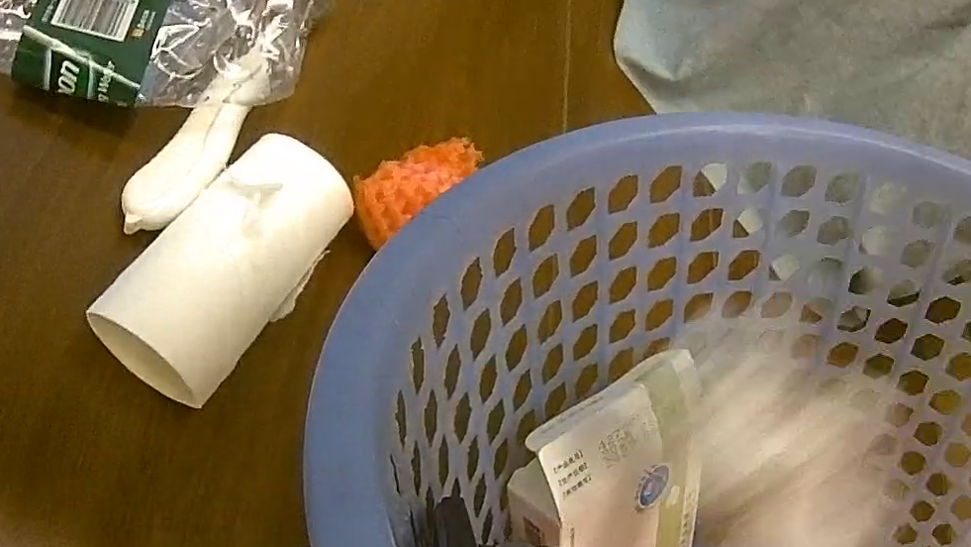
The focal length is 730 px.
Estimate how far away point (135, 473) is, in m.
0.214
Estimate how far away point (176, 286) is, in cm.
21.1
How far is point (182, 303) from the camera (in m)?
0.209
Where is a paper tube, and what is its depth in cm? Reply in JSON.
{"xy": [188, 307], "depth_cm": 21.0}
